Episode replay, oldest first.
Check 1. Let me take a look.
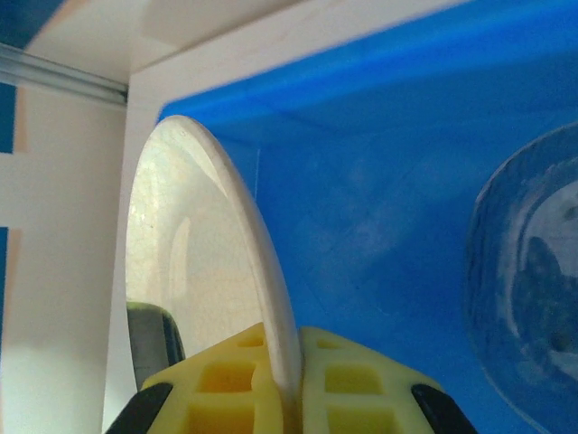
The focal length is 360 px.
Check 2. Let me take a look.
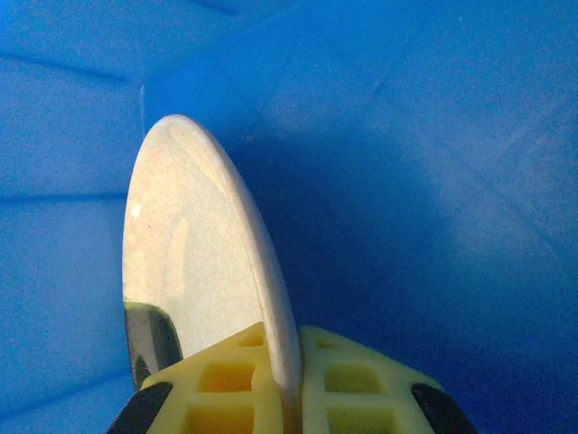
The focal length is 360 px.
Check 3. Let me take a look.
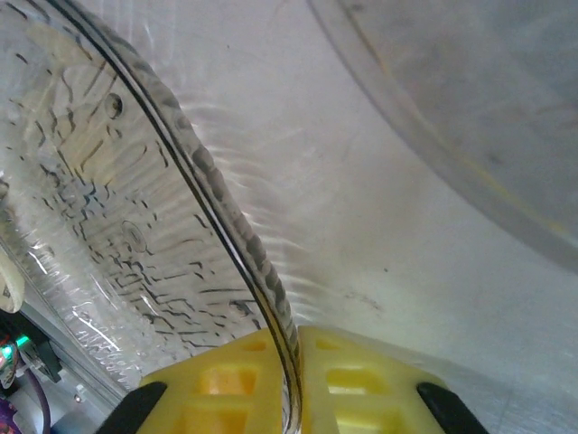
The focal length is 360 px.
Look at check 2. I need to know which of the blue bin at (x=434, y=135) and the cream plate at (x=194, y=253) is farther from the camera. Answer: The cream plate.
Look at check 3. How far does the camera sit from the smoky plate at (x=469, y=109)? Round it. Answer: 2 inches.
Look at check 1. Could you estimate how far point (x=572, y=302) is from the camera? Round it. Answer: 6 inches.
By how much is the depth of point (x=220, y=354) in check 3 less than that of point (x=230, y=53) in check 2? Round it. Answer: 2 inches.
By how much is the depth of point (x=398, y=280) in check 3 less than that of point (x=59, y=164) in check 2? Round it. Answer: 4 inches.
